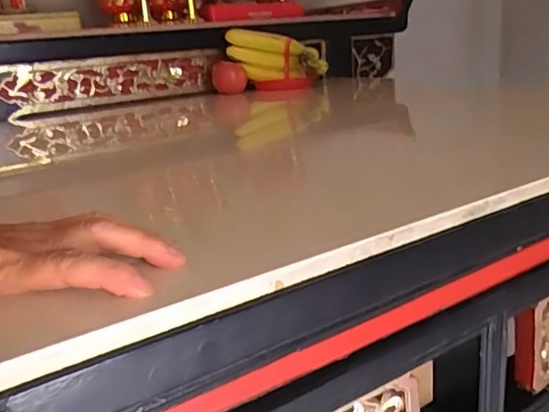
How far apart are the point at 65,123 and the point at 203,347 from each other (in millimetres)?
1014

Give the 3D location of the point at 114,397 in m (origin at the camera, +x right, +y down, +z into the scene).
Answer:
(-0.073, 0.088, 0.251)

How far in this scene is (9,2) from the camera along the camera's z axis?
4.695ft

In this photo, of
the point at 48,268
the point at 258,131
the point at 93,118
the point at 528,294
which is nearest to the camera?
the point at 48,268

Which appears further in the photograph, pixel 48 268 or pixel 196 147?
pixel 196 147

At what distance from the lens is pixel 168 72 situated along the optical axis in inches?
50.03

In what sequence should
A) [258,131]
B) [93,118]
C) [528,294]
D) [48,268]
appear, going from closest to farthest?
1. [48,268]
2. [528,294]
3. [93,118]
4. [258,131]

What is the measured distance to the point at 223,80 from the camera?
4.160 ft

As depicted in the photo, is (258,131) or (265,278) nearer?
(265,278)

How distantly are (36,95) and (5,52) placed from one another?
0.10 meters

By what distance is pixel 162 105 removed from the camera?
127.2cm

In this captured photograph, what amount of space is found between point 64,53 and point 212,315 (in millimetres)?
1026

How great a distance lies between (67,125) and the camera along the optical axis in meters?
1.16

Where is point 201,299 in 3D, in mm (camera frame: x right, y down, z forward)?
(-36, 46, 270)

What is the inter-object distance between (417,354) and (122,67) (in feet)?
3.29

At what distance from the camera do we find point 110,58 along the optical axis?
1188 mm

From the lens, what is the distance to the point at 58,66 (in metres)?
1.13

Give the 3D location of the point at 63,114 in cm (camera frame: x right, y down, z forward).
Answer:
(-44.7, -19.4, 116.0)

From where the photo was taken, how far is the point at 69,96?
1.17 meters

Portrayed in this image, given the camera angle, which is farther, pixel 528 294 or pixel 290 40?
pixel 290 40

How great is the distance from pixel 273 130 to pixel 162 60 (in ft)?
0.99

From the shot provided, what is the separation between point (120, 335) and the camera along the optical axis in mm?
250

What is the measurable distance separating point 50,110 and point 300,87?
0.55 metres
